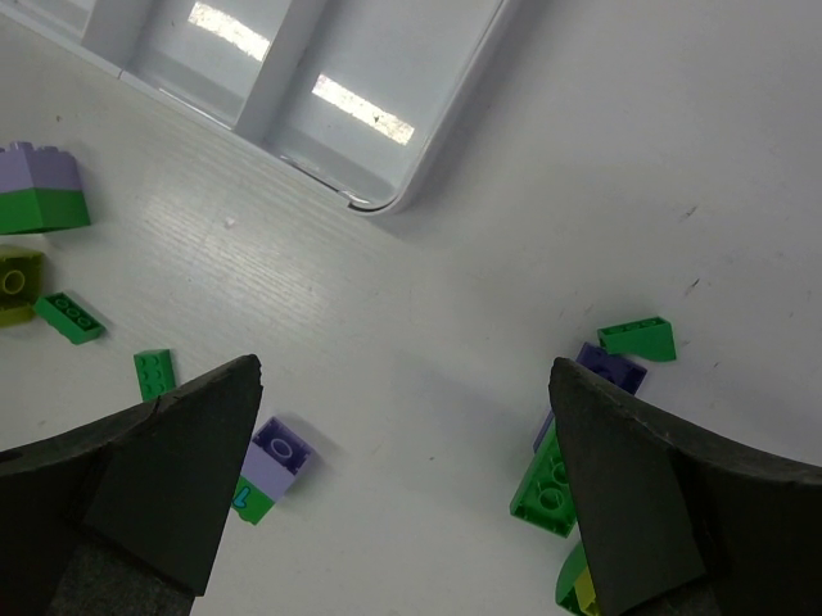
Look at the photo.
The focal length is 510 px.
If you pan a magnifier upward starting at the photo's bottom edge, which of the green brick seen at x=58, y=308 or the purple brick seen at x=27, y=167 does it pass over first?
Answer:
The green brick
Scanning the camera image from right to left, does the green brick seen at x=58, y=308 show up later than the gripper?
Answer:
Yes
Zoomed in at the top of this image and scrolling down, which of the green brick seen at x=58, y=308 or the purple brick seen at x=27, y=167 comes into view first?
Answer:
The purple brick
